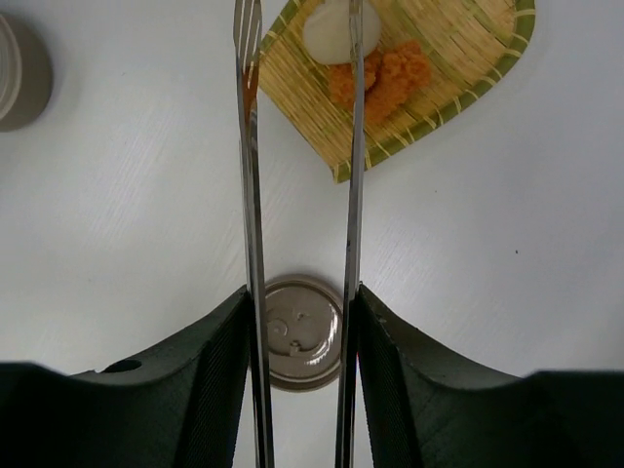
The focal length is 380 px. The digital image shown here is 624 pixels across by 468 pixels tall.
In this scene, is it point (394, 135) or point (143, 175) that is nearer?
point (394, 135)

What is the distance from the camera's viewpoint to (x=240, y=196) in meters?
0.37

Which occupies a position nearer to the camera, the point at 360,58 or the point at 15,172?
the point at 360,58

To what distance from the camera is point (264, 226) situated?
0.37 m

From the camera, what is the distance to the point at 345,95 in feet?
0.97

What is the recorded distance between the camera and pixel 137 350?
411 mm

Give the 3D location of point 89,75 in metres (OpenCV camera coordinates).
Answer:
(-0.218, -0.158, 0.369)

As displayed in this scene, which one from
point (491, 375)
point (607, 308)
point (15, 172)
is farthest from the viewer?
point (15, 172)

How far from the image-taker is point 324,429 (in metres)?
0.40

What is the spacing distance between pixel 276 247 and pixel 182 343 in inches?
11.27

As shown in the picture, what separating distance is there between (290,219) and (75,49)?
0.875 ft

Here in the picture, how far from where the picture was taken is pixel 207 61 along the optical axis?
13.93 inches

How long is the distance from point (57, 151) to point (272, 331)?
285mm

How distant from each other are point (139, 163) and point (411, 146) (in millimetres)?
263

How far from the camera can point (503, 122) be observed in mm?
331

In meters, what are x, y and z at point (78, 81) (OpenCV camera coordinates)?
(-0.229, -0.153, 0.371)

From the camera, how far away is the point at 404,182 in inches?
13.77
